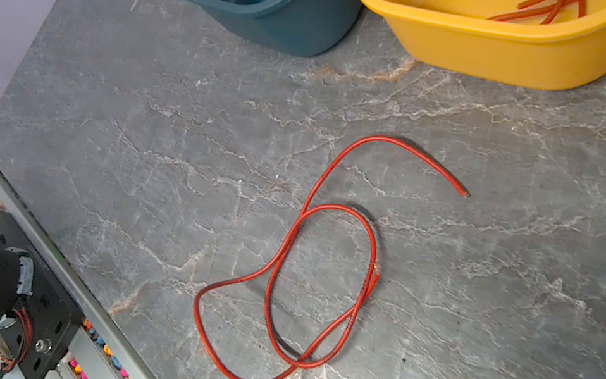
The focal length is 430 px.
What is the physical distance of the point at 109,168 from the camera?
43.1 centimetres

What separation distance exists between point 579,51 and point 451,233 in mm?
103

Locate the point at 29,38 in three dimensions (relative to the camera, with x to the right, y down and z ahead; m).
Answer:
(-0.354, -0.180, 0.635)

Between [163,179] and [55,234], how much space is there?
143mm

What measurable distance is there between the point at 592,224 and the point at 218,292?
241 mm

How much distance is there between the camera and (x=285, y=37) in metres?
0.309

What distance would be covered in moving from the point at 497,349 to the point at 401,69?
179 mm

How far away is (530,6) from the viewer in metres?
0.250

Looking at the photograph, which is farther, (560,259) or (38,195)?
(38,195)

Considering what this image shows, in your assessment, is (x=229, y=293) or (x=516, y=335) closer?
(x=516, y=335)

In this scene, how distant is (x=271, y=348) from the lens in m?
0.273

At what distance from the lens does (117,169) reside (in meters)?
0.425

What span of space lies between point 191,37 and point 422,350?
340mm

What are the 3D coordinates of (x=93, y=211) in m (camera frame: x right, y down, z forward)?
(-0.191, 0.022, 0.423)

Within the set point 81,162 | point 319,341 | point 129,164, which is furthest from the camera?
point 81,162

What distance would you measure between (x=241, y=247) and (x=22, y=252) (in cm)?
25.2

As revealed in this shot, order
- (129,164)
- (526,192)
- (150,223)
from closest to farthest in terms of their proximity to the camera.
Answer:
(526,192)
(150,223)
(129,164)

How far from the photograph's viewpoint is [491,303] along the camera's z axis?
0.689ft

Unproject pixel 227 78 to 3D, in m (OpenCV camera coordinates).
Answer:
(-0.060, -0.085, 0.382)

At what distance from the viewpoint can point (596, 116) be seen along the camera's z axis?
0.214 m

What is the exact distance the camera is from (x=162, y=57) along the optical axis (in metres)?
0.443

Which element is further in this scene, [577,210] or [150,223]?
[150,223]

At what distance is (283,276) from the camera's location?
0.940 feet
